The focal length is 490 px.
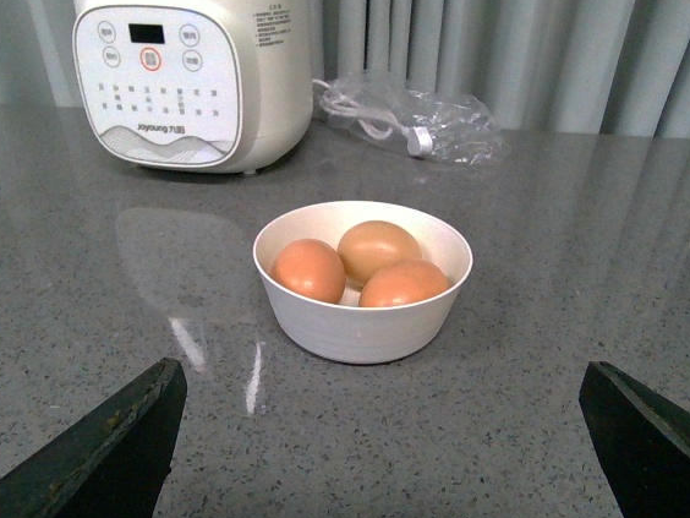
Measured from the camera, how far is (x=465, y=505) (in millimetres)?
186

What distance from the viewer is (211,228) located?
38.1 cm

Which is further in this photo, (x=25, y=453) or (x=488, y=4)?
(x=488, y=4)

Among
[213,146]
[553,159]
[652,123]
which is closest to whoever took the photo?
[213,146]

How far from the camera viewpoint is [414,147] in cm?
53.5

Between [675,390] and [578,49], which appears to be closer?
[675,390]

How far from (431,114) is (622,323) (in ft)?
1.028

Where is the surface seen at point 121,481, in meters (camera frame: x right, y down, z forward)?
(-0.036, 0.036, 0.078)

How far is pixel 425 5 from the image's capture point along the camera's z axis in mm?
591

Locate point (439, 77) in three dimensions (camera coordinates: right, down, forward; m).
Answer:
(0.124, -0.238, 0.645)

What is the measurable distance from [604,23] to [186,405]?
25.40 inches

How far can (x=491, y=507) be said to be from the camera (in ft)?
0.607

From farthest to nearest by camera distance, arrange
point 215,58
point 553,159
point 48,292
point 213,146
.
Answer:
1. point 553,159
2. point 213,146
3. point 215,58
4. point 48,292

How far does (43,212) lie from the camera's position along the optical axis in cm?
40.2

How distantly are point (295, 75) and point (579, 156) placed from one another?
0.342 meters

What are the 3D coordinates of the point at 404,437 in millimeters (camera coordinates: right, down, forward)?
(26, 78, 212)

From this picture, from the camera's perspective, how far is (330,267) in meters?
0.266

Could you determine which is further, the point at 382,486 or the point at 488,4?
the point at 488,4

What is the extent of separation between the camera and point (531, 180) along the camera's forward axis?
494mm

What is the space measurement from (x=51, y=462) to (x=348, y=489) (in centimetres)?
14.3

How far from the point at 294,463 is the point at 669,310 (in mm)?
250

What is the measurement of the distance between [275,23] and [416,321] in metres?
0.303

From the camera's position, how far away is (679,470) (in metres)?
0.074
